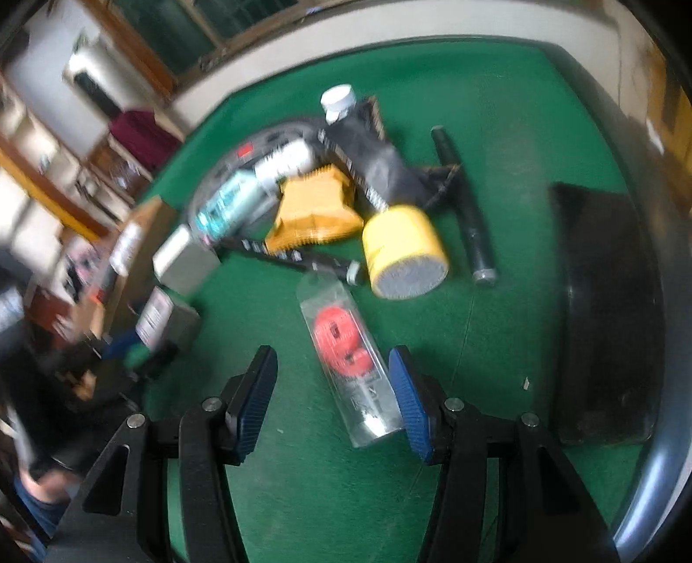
distant one of the surface at x=346, y=340, the surface at x=213, y=93	surface at x=213, y=93
green table in view	yes
camera range to the surface at x=404, y=435 (m)	0.121
